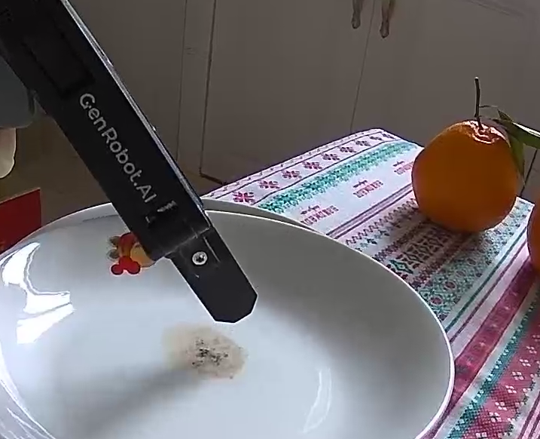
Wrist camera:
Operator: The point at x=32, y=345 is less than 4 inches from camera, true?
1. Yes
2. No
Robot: 2. No
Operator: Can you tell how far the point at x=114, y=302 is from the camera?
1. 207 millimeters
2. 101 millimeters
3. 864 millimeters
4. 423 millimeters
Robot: 1. 207 millimeters
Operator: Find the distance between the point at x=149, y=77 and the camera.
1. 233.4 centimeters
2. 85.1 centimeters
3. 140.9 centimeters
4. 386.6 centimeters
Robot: 3. 140.9 centimeters
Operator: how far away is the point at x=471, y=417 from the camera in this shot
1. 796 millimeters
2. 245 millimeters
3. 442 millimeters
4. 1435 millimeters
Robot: 2. 245 millimeters
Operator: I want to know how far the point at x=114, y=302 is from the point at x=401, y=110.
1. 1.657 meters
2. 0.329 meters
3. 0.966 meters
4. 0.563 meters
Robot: 3. 0.966 meters
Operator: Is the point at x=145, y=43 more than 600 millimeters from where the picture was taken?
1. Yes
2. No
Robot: 1. Yes
